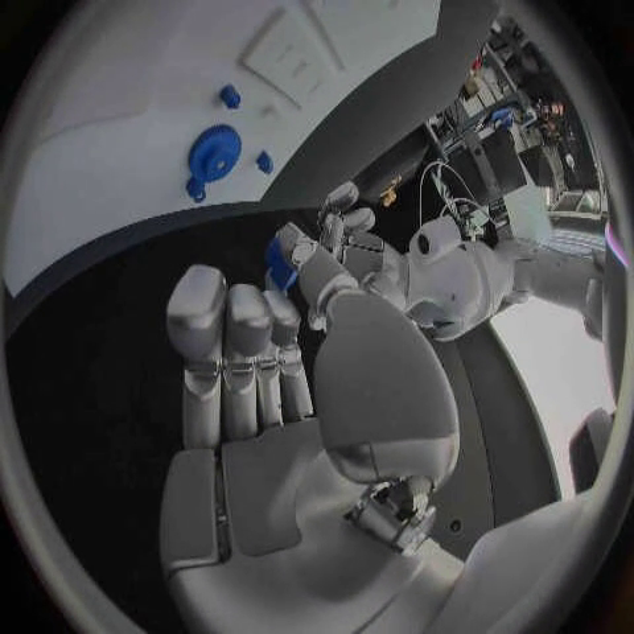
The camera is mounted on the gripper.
The distance from the camera to pixel (285, 152) is 232 millimetres.
Seen from the camera, pixel (390, 172) lies at a depth of 1062 millimetres.
From the viewpoint, pixel (378, 132) is farther than pixel (164, 208) by approximately 187 millimetres.
The image puts pixel (307, 130) at a depth of 209 millimetres.
Relative to the camera, pixel (161, 221) sits at a depth of 167 millimetres.
Relative to the camera, pixel (346, 153) sits at a depth of 369 millimetres.
